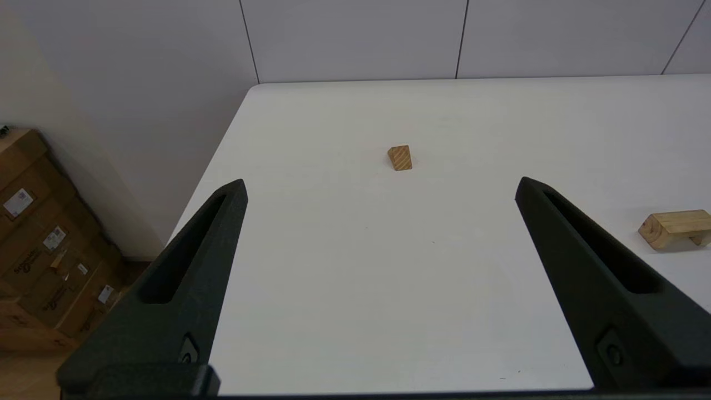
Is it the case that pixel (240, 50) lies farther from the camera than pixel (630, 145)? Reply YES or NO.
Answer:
YES
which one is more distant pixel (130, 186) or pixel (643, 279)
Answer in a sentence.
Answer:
Ranking pixel (130, 186) and pixel (643, 279) by depth, the farther comes out as pixel (130, 186).
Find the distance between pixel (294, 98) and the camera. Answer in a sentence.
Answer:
Pixel (294, 98) has a depth from the camera of 67.4 centimetres.
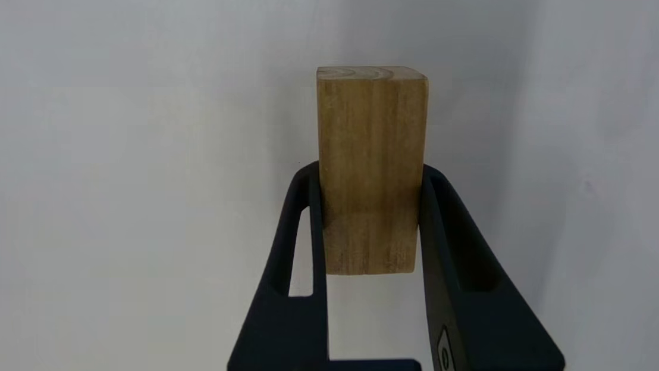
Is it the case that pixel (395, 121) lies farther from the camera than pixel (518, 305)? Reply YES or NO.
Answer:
YES
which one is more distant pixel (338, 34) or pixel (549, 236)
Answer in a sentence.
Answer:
Ranking pixel (338, 34) and pixel (549, 236) by depth, the farther comes out as pixel (549, 236).
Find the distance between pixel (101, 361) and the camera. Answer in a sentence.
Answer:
Pixel (101, 361) has a depth from the camera of 18.3 centimetres.
